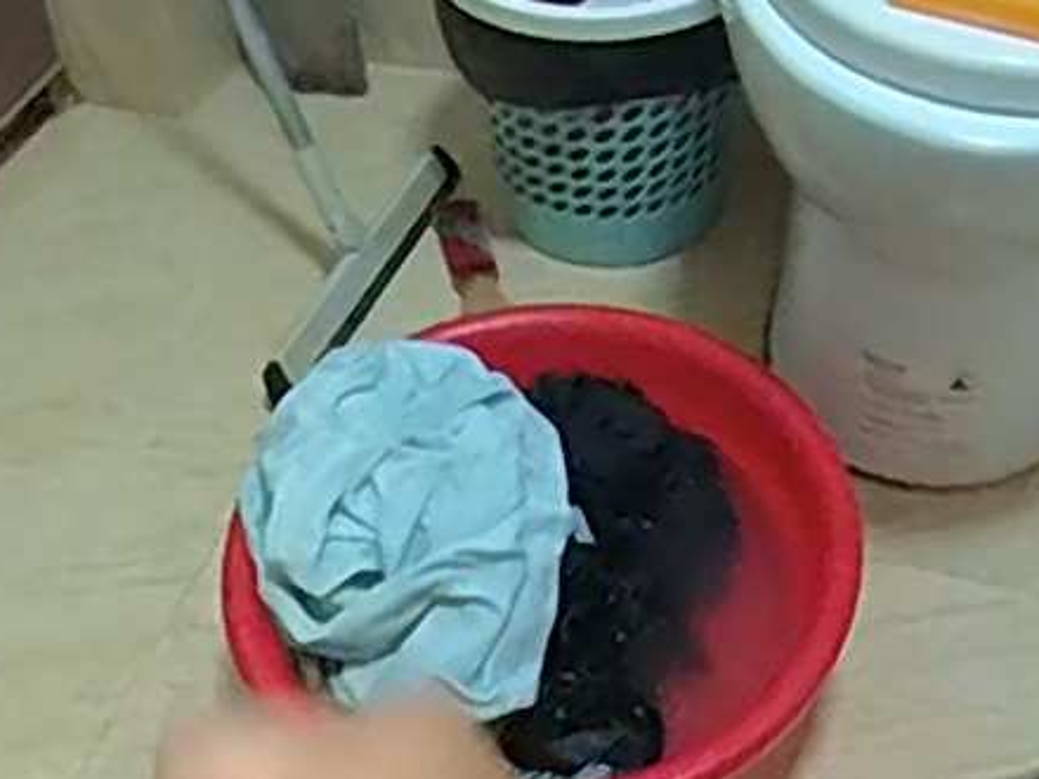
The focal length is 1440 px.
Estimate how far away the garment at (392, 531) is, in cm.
83.3
